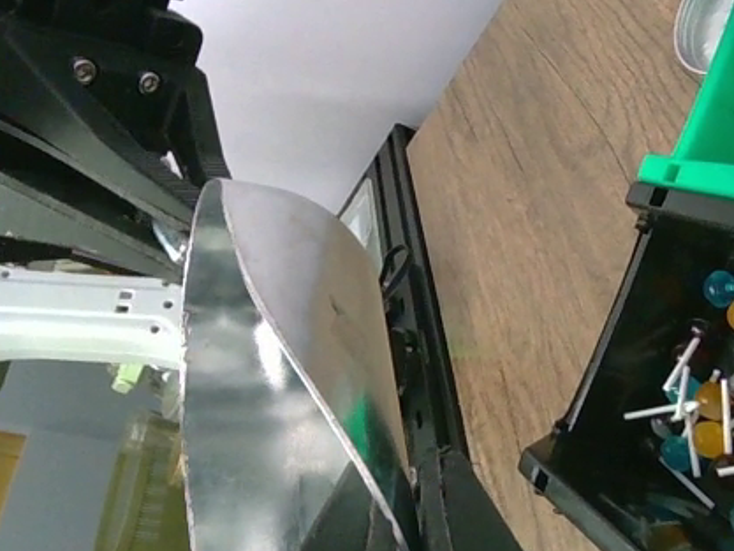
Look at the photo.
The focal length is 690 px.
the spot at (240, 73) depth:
692 millimeters.
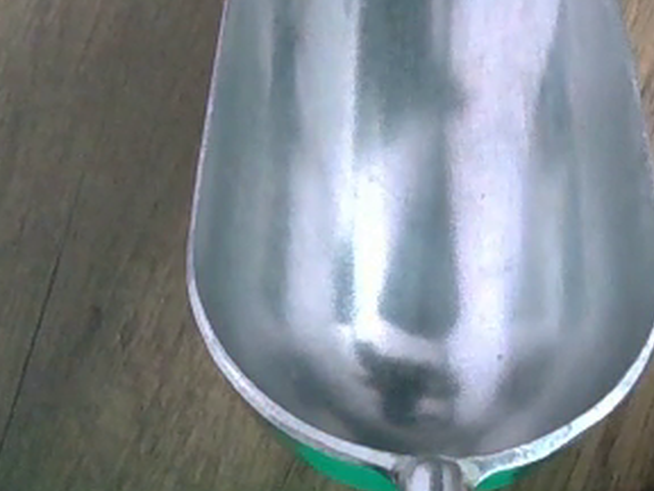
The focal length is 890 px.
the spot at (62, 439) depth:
236 millimeters.
